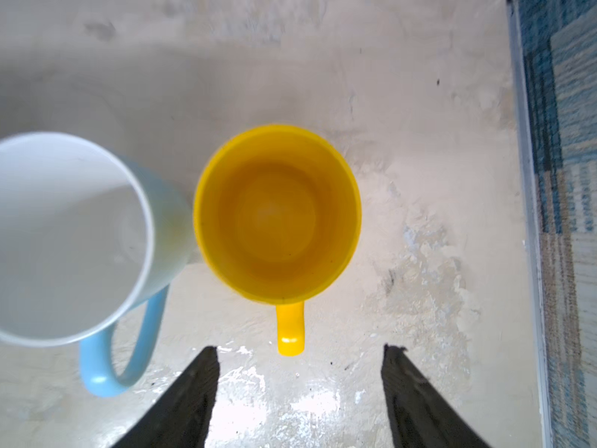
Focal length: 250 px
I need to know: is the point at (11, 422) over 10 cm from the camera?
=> Yep
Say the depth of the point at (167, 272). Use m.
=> 0.137 m
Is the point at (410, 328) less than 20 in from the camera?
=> Yep
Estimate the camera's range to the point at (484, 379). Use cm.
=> 23.8 cm
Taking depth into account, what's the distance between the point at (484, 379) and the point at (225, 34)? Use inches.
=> 14.8 in
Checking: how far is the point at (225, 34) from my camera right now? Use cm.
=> 21.5 cm
